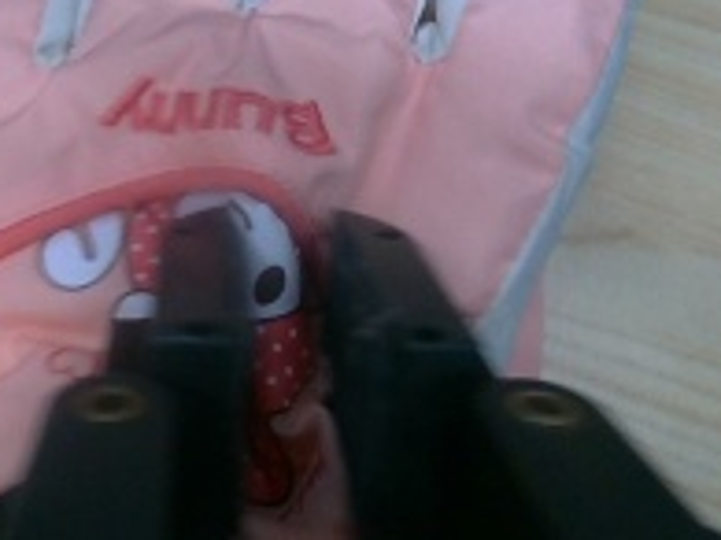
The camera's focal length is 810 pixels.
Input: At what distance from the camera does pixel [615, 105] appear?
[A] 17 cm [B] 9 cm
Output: A
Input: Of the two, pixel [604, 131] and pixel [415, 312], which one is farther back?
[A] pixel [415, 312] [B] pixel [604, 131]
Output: B
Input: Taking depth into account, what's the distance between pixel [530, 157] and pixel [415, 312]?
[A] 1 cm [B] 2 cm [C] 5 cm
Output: C
